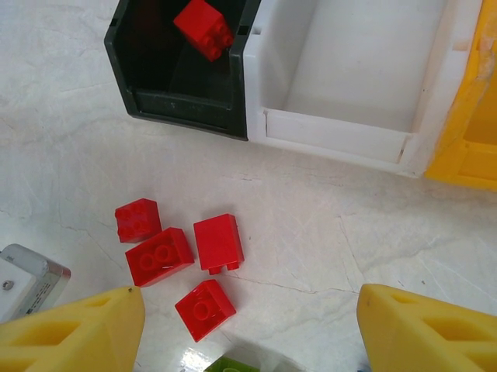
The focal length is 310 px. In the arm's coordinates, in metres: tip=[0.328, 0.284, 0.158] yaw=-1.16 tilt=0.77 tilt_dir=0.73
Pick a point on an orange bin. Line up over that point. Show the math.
Orange bin: pixel (466, 155)
Spot straight below the gripper: (307, 282)
Error right in the image ≈ 0.098 m
Error up in the image ≈ 0.069 m
Image right, in the arm's axes = (cos(yaw), sin(yaw)) = (cos(-1.16), sin(-1.16)) = (0.399, -0.917)
Image up, in the arm's axes = (-sin(yaw), cos(yaw)) = (0.917, 0.399)
Move = error right × image right + error up × image up = 0.098 × (0.399, -0.917) + 0.069 × (0.917, 0.399) = (0.102, -0.062) m
Goal = tip + move = (0.328, 0.284) + (0.102, -0.062) = (0.430, 0.222) m
Distance to move = √(0.102² + (-0.062)²) = 0.119 m
Lined up already (within 0.02 m)? 0.119 ≥ 0.02, so no
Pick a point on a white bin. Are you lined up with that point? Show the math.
White bin: pixel (335, 132)
Spot straight below the gripper: (307, 282)
Error right in the image ≈ 0.029 m
Error up in the image ≈ 0.095 m
Image right, in the arm's axes = (cos(yaw), sin(yaw)) = (cos(-1.16), sin(-1.16)) = (0.399, -0.917)
Image up, in the arm's axes = (-sin(yaw), cos(yaw)) = (0.917, 0.399)
Move = error right × image right + error up × image up = 0.029 × (0.399, -0.917) + 0.095 × (0.917, 0.399) = (0.099, 0.011) m
Goal = tip + move = (0.328, 0.284) + (0.099, 0.011) = (0.427, 0.295) m
Distance to move = √(0.099² + 0.011²) = 0.100 m
Lined up (within 0.02 m)? 0.100 ≥ 0.02, so no
